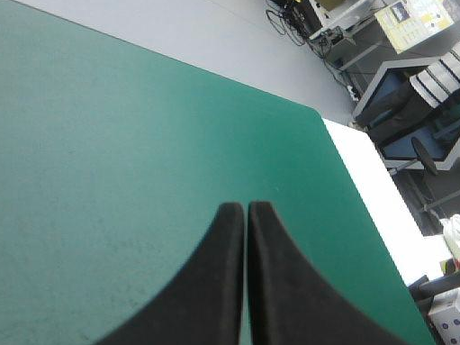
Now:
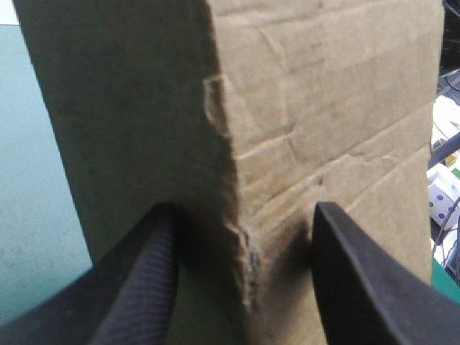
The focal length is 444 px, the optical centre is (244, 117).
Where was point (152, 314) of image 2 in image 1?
on the gripper
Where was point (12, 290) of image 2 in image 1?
hidden
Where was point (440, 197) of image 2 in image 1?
[457, 322]
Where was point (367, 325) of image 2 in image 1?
on the gripper
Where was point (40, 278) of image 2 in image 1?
hidden
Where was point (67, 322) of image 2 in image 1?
on the gripper
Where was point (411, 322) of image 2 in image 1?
on the gripper
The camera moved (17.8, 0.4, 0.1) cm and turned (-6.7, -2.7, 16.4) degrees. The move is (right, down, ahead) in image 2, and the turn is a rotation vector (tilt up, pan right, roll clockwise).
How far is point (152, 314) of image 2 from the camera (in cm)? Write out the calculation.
Match in image 1: it moves with the camera, so can't triangulate
Depth ≈ 9.0 cm
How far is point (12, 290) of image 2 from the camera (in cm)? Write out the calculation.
Match in image 1: hidden, so can't triangulate
Depth ≈ 39.8 cm
